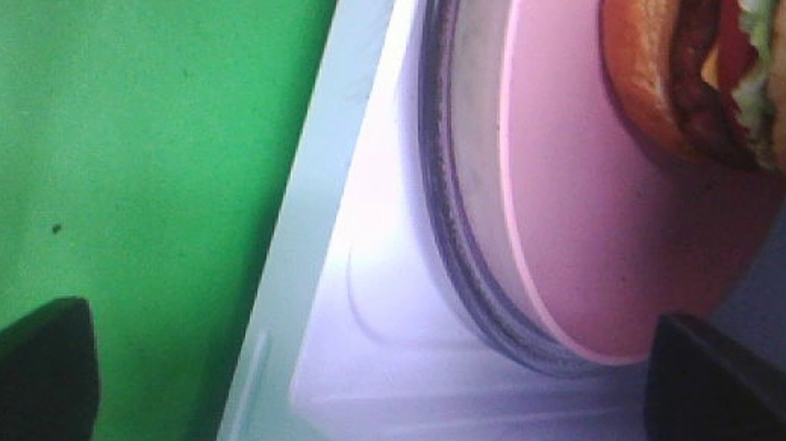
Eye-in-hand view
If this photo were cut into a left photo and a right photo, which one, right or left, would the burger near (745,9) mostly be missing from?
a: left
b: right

a

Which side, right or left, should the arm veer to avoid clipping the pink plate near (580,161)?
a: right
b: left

b

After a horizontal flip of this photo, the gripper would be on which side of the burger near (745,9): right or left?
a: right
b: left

a

